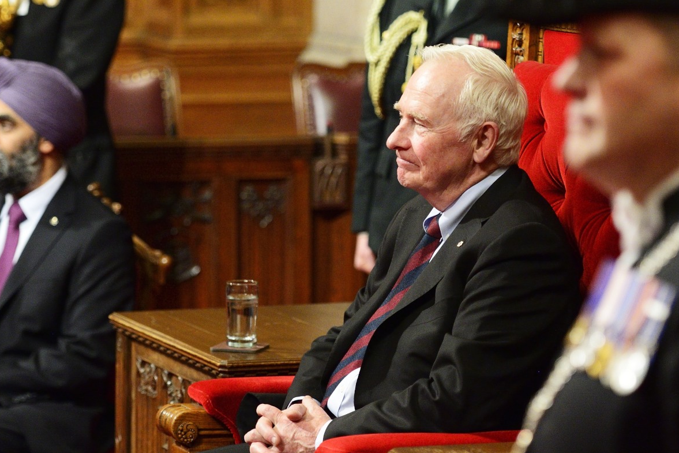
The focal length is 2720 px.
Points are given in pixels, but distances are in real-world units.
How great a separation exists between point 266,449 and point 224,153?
567cm

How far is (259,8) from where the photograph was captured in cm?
1475

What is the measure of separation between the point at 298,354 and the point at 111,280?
140cm

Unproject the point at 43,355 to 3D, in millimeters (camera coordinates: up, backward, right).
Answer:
(-321, -6762, -737)

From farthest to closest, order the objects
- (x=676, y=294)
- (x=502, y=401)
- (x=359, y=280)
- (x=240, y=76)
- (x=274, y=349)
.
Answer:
1. (x=240, y=76)
2. (x=359, y=280)
3. (x=274, y=349)
4. (x=502, y=401)
5. (x=676, y=294)

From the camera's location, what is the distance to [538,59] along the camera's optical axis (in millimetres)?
6099

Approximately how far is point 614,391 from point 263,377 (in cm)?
345

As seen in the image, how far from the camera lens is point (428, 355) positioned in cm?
479

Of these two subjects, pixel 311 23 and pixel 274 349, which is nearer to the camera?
pixel 274 349

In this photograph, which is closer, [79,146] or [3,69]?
[3,69]

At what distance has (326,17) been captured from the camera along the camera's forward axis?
570 inches

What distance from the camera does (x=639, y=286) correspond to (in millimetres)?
2157

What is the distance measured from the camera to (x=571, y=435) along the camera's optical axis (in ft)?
7.24

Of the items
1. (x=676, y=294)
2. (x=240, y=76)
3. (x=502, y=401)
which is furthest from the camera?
(x=240, y=76)

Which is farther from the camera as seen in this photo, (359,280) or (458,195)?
(359,280)

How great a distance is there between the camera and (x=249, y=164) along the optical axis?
10557 millimetres

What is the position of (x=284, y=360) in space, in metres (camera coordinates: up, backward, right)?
(-0.28, -5.63, -0.11)

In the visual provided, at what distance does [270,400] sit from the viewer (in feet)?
17.5

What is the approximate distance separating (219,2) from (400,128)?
969 centimetres

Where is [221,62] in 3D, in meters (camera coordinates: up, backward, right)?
(0.88, -14.66, -0.64)

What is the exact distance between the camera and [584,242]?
5.09 metres

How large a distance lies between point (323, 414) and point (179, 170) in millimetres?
5512

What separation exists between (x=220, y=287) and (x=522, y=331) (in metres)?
5.98
